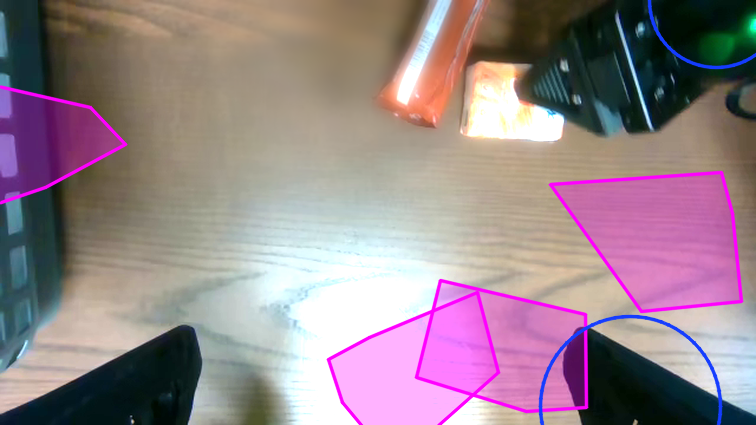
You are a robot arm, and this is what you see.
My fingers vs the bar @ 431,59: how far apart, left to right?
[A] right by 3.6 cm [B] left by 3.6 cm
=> [A] right by 3.6 cm
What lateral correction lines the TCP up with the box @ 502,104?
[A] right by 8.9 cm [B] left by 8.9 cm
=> [A] right by 8.9 cm
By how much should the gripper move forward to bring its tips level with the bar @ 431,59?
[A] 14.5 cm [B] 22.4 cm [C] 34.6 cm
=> [B] 22.4 cm
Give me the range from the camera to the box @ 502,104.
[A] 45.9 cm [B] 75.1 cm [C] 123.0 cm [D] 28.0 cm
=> [D] 28.0 cm
